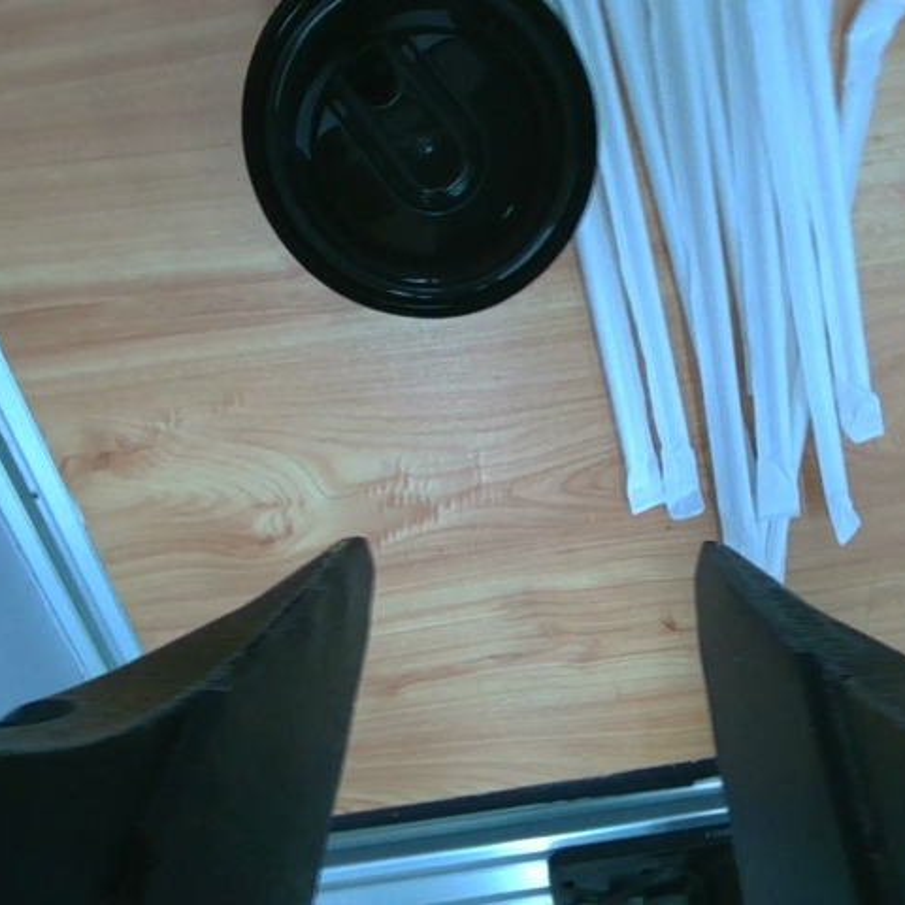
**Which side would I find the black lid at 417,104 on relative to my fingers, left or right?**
left

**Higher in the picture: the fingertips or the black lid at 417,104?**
the black lid at 417,104

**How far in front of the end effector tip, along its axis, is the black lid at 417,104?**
roughly 13.1 centimeters

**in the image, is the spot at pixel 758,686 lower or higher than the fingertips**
lower

